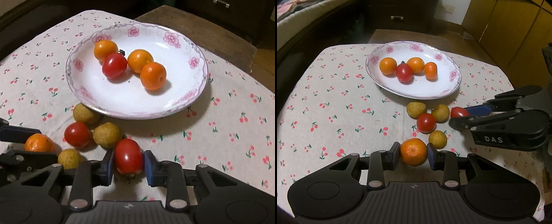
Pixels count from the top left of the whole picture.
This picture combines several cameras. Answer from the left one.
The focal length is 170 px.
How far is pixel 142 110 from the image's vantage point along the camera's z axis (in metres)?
0.194

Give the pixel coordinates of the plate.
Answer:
[81, 65]

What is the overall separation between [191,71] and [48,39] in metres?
0.283

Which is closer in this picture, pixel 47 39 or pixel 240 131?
pixel 240 131

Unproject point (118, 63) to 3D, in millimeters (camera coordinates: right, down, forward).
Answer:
(-23, -61, 205)

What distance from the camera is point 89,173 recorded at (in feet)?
0.267

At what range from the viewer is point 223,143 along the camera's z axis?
17.7cm

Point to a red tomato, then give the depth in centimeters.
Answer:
[127,156], 13.2 centimeters

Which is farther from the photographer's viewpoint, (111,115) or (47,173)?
(111,115)

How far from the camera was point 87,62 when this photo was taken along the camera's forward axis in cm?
22.8

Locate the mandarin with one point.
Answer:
[37, 143]

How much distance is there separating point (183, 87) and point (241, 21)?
0.840 metres

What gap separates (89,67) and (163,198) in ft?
0.629

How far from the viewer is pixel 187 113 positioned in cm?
20.1

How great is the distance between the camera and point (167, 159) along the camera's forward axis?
171 millimetres

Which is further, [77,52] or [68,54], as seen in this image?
[68,54]

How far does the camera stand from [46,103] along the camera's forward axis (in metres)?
0.208

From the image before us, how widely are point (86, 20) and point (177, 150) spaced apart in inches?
13.23

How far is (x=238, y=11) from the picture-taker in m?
0.657

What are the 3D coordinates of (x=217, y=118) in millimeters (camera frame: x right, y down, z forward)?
(100, 7, 196)
